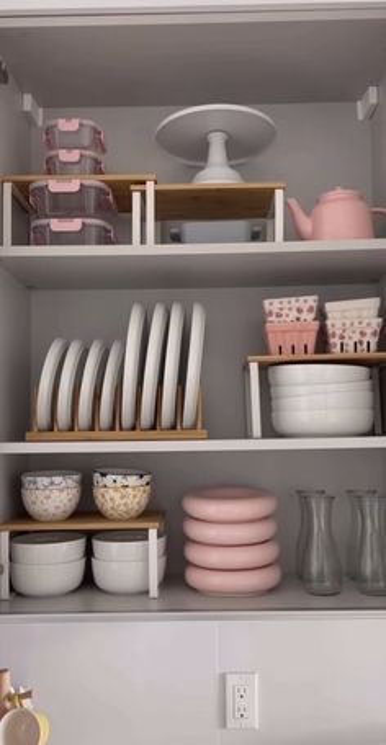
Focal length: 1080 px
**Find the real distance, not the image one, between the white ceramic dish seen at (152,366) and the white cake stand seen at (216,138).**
0.54 m

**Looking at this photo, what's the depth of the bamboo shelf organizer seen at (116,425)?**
2.30 m

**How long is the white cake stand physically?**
0.26 m

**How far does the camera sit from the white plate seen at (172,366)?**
2.28 m

